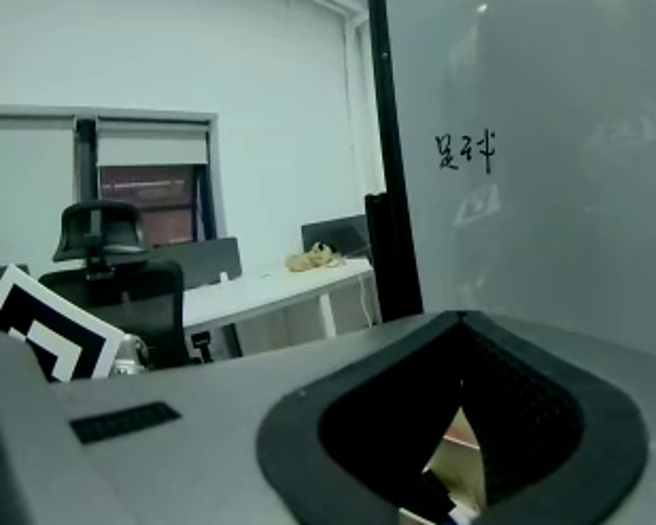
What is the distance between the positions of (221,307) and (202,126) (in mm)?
1228

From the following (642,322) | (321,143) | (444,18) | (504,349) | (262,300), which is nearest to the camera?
(504,349)

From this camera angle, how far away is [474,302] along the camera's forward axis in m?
0.223

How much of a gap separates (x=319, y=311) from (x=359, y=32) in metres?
2.264

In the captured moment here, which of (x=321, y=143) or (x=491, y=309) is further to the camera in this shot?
(x=321, y=143)

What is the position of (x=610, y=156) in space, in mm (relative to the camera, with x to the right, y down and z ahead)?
(148, -50, 120)

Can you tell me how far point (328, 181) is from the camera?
2.490 meters

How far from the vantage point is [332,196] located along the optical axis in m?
2.524

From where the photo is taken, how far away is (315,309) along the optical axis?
2056mm

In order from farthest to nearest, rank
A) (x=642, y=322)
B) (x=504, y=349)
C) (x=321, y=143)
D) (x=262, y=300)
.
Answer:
1. (x=321, y=143)
2. (x=262, y=300)
3. (x=642, y=322)
4. (x=504, y=349)

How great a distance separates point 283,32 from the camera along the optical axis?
7.063 feet

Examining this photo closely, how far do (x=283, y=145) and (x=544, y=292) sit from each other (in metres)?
2.342

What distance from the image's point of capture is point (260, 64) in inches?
83.92

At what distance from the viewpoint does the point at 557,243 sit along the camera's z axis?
161 mm

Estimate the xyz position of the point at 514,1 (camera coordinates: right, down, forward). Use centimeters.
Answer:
(10.5, -16.1, 13.2)

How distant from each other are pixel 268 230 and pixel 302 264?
400 millimetres

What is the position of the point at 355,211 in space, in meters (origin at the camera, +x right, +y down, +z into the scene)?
(0.209, -0.400, 2.618)

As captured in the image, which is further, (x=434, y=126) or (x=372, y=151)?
(x=372, y=151)

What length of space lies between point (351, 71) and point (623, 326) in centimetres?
279.3

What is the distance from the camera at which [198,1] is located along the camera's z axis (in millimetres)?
1849

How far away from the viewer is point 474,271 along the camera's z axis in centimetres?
21.6

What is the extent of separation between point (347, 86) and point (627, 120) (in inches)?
106.73

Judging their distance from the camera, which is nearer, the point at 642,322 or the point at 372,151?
the point at 642,322
